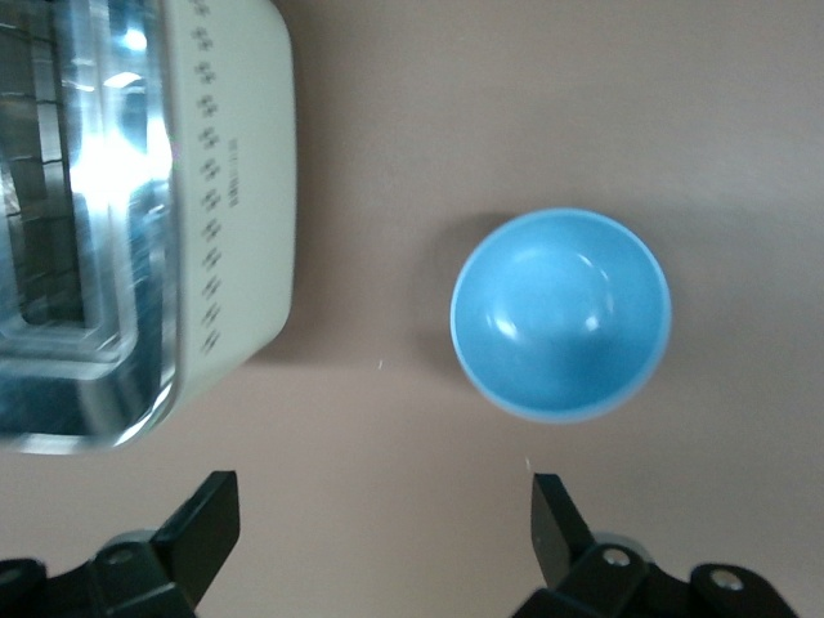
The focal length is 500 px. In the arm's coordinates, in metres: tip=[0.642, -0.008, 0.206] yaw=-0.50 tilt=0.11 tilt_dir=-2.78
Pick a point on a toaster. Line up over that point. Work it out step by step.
Toaster: pixel (147, 110)
Spot straight below the gripper: (423, 347)
Offset right in the picture ≈ -0.093 m
Offset up in the picture ≈ 0.136 m
Picture right, in the arm's axes = (cos(yaw), sin(yaw)) = (cos(-0.50), sin(-0.50)) = (0.878, -0.479)
Picture up, in the arm's axes = (-sin(yaw), cos(yaw)) = (0.479, 0.878)
Move = offset right · picture right + offset up · picture up = -0.093 · (0.878, -0.479) + 0.136 · (0.479, 0.878) = (-0.017, 0.164) m
New position = tip + move = (0.642, -0.008) + (-0.017, 0.164) = (0.625, 0.156) m
Length of the move = √((-0.017)² + 0.164²) = 0.165 m
Lined up to begin with (within 0.02 m)? 0.165 ≥ 0.02, so no
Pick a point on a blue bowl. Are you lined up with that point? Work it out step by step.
Blue bowl: pixel (561, 309)
Spot straight below the gripper: (423, 347)
Offset right in the picture ≈ 0.099 m
Offset up in the picture ≈ 0.030 m
Picture right, in the arm's axes = (cos(yaw), sin(yaw)) = (cos(-0.50), sin(-0.50)) = (0.878, -0.479)
Picture up, in the arm's axes = (-sin(yaw), cos(yaw)) = (0.479, 0.878)
Move = offset right · picture right + offset up · picture up = 0.099 · (0.878, -0.479) + 0.030 · (0.479, 0.878) = (0.101, -0.021) m
New position = tip + move = (0.642, -0.008) + (0.101, -0.021) = (0.743, -0.029) m
Length of the move = √(0.101² + (-0.021)²) = 0.103 m
Lined up (within 0.02 m)? 0.103 ≥ 0.02, so no
